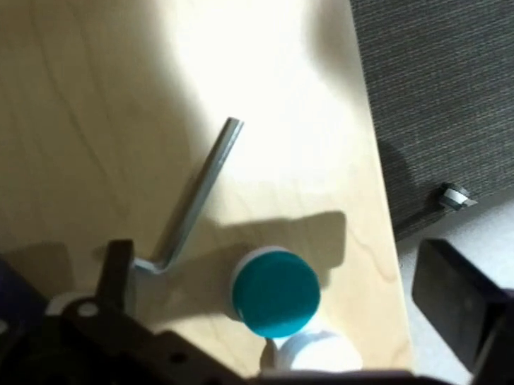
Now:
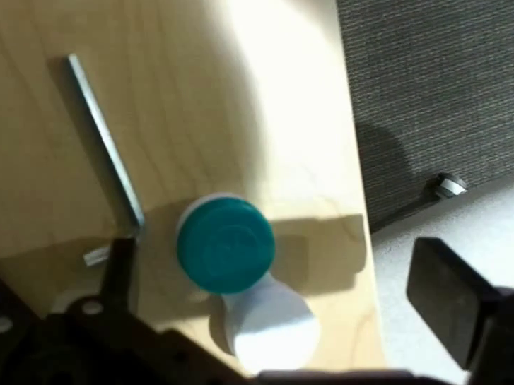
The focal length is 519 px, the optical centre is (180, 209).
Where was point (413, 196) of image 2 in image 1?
[418, 207]
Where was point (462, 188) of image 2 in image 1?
[464, 197]
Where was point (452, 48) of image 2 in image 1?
[447, 61]
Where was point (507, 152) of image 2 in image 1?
[507, 160]
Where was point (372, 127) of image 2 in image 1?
hidden
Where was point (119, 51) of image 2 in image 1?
[179, 127]
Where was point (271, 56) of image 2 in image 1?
[310, 122]
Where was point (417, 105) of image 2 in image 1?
[416, 118]
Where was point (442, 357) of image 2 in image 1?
[460, 368]
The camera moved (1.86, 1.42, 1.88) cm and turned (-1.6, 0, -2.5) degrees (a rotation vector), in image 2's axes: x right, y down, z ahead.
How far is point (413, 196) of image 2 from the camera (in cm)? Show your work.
Match in image 1: (418, 207)
Lens distortion: small
Corrected for the turn = (418, 207) rotated by (1.6, 0, 2.5) degrees = (418, 203)
Parallax in y = 203 − 196 = 7 px, too small to triangulate
Depth ≈ 111.1 cm
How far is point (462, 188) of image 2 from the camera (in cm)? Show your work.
Match in image 1: (464, 197)
Lens distortion: small
Corrected for the turn = (464, 197) rotated by (1.6, 0, 2.5) degrees = (465, 195)
Parallax in y = 195 − 188 = 7 px, too small to triangulate
Depth ≈ 107.7 cm
